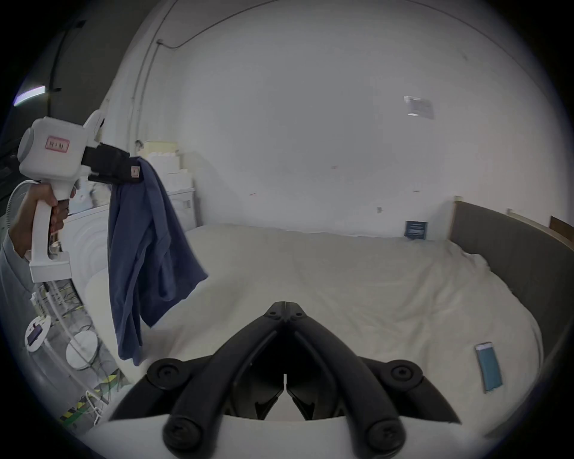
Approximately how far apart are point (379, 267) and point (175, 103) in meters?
2.577

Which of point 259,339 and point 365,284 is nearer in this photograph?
point 259,339

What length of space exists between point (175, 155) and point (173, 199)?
0.417 m

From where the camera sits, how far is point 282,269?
0.678m

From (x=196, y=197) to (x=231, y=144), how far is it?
661 millimetres

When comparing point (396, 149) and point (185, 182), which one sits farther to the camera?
point (185, 182)

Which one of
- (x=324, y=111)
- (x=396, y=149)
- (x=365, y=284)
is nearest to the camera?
(x=365, y=284)

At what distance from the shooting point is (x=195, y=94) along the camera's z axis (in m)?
1.297

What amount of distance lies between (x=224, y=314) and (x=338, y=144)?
1.180 meters

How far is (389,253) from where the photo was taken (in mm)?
784

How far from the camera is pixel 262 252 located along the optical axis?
0.841 m

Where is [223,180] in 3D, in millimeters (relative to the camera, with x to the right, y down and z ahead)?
(-576, -449, 1435)

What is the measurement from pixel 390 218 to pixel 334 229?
425 millimetres

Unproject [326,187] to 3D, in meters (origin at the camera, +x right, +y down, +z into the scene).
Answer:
(0.283, -0.302, 1.164)

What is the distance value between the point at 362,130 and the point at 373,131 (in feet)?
0.252

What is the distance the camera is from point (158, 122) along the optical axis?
5.024ft

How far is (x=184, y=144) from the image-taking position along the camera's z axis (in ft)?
4.894

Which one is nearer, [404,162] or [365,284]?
[365,284]

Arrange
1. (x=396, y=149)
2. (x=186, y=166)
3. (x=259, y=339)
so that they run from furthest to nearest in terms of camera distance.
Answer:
(x=186, y=166)
(x=396, y=149)
(x=259, y=339)

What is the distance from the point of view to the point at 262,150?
4.100 feet

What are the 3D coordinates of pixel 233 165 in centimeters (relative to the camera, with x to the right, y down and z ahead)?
(-46.3, -56.2, 136.6)

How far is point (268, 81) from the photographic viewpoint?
106.1 cm

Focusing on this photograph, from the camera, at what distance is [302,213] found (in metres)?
1.271
